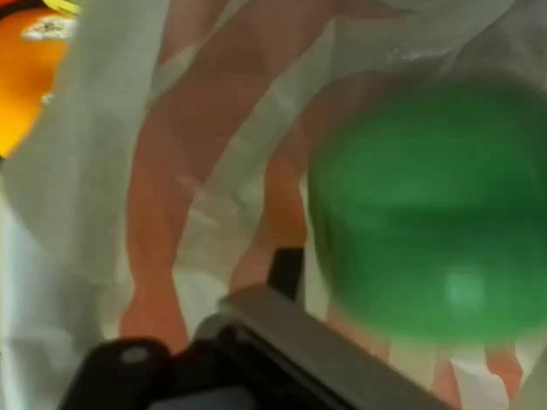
Taking depth into account, what's the distance between the surface at 479,334 and the surface at 400,409?
A) 140 millimetres
B) 75 millimetres
-> B)
Taking depth into account, what's the distance between the surface at 276,350 and the surface at 395,295?
A) 99 millimetres
B) 57 millimetres
C) 19 millimetres
D) 33 millimetres
-> B)
Taking depth into account, what's the distance between the surface at 439,249 and the surface at 278,347?
A) 6 millimetres
B) 27 millimetres
C) 59 millimetres
D) 12 millimetres
-> C)
